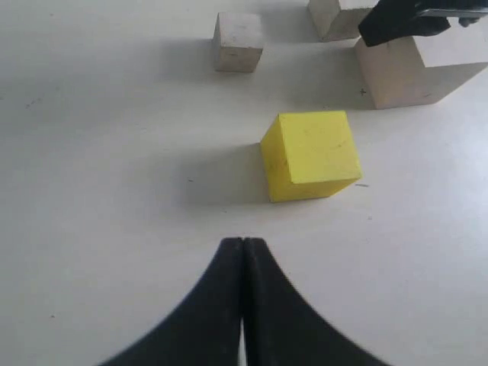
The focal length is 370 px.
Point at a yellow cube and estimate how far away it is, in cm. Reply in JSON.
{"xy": [309, 152], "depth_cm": 29.2}
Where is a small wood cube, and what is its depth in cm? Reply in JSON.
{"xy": [338, 18], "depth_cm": 37.4}
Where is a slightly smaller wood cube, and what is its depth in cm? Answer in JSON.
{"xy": [238, 37], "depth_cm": 34.3}
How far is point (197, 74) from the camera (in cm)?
36.7
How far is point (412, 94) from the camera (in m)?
0.374
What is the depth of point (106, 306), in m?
0.282
